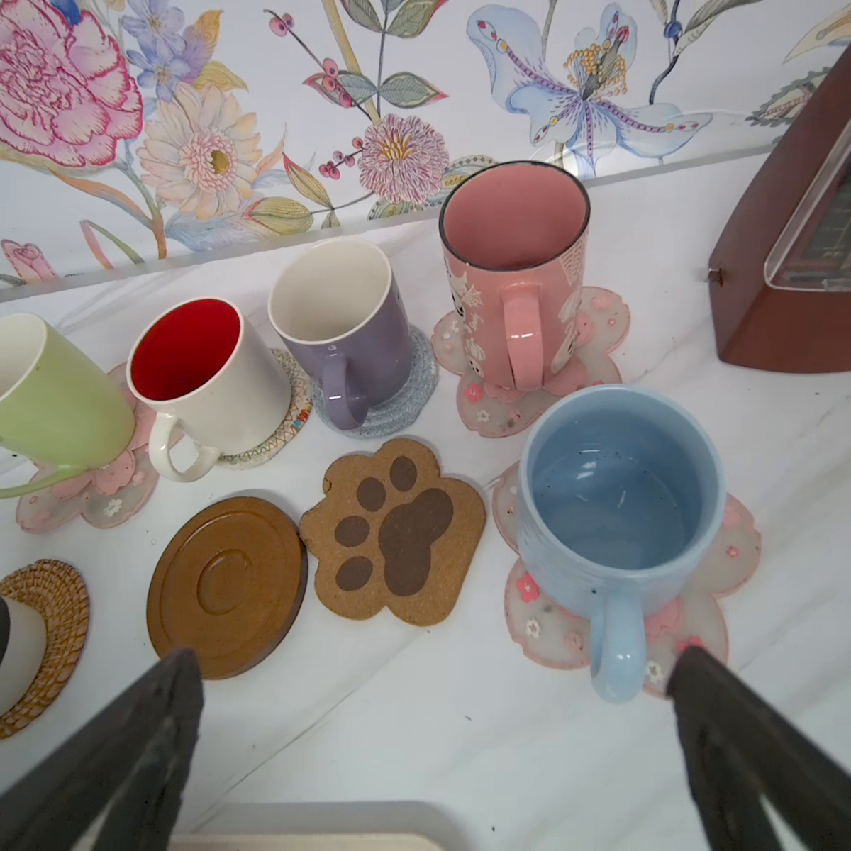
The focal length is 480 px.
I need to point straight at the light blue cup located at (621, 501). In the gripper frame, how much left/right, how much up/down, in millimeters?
122 right / 98 down
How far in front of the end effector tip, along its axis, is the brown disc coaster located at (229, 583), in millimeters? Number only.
174
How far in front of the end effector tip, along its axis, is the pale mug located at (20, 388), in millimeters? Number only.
219
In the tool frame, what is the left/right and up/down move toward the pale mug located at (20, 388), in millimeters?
260 left / 43 down
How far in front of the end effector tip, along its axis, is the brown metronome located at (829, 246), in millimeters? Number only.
211
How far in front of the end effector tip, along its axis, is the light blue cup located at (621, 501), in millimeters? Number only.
178
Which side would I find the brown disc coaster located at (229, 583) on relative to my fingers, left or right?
left
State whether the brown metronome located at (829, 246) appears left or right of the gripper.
right
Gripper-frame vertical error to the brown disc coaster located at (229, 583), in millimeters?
157 down
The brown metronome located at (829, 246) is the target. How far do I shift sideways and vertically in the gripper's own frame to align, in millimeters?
227 right / 41 up
